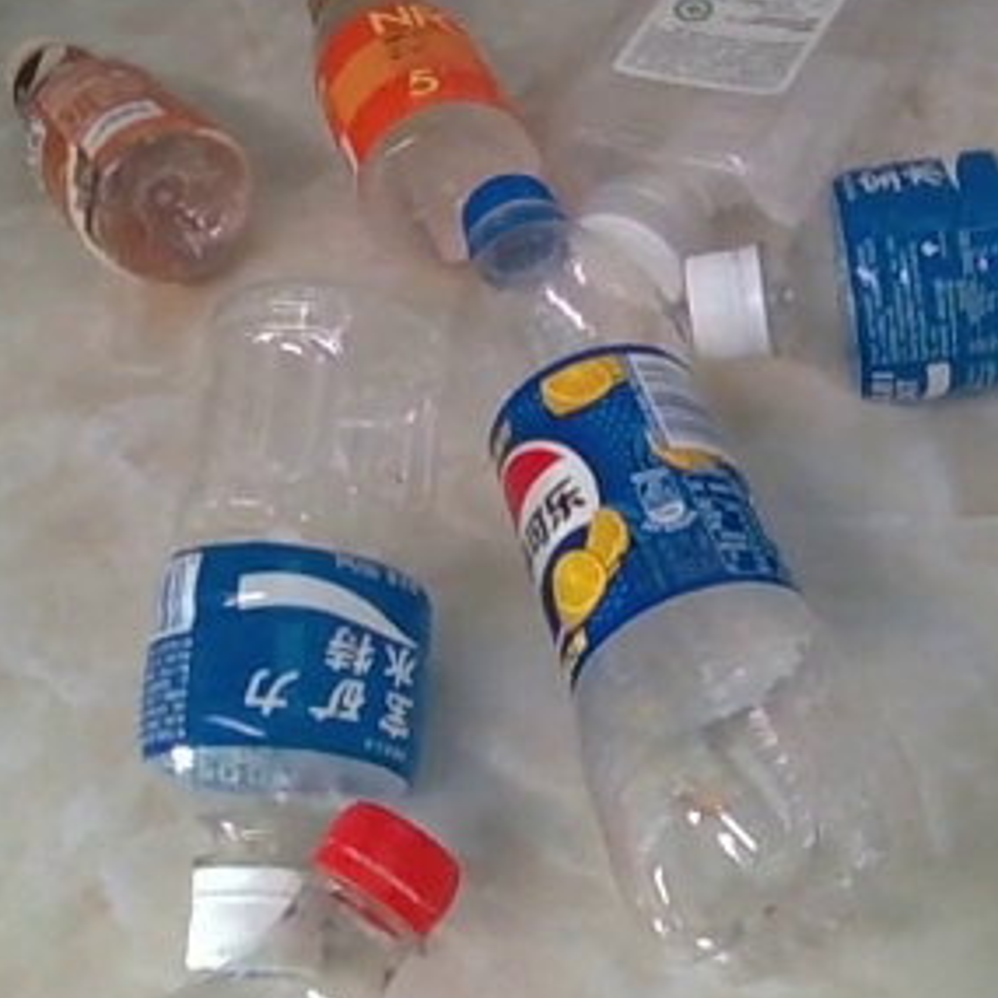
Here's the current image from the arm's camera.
Because of the blue-labelled bottle at (747, 779), which side of the frame is the risky lane, left or right?
A: left
B: right
=> B
Which of the white cap at (726, 281) or the glossy red cap at (376, 849) would come nearer the other if slid rightward in the camera's view?
A: the glossy red cap
B: the white cap
=> A
Should someone behind the camera, looking the same way, grab the white cap at (726, 281) with their left or right hand if they want to reach across their body?
A: right
B: left
=> B
In Hebrew reading order, which of the blue-labelled bottle at (747, 779) or the glossy red cap at (376, 849) would be read last?
A: the blue-labelled bottle
B: the glossy red cap
=> B
Reading the photo as a north-up map, which of the orange-label bottle at (397, 61) or the blue-labelled bottle at (747, 779) would you reach first when walking in from its northern edge?
A: the orange-label bottle
B: the blue-labelled bottle
=> A
